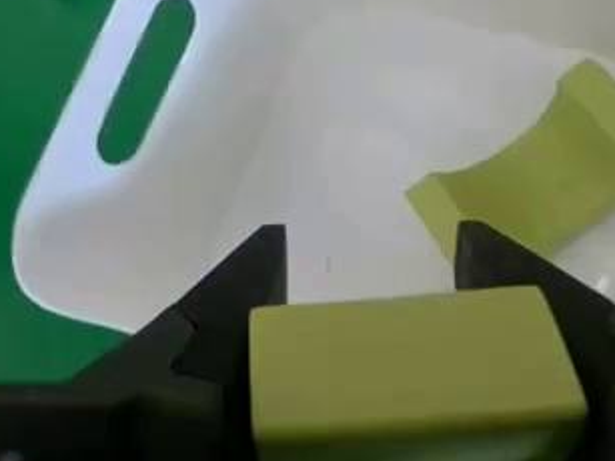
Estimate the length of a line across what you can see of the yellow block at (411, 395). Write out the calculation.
Real size ≈ 3.2 cm
Edge pixels: (252, 401), (582, 389)
Apparent size = √((582 - 252)² + (401 - 389)²) = 330 px
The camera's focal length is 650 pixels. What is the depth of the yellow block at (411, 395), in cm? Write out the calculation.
Depth = focal length × real size / apparent size = 650 × 3.2 / 330 = 6.3 cm
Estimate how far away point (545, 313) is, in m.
0.070
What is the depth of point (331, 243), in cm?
21.2
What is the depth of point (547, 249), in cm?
17.2
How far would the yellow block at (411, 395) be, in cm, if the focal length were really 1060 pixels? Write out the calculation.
Depth = focal length × real size / apparent size = 1060 × 3.2 / 330 = 10.3 cm
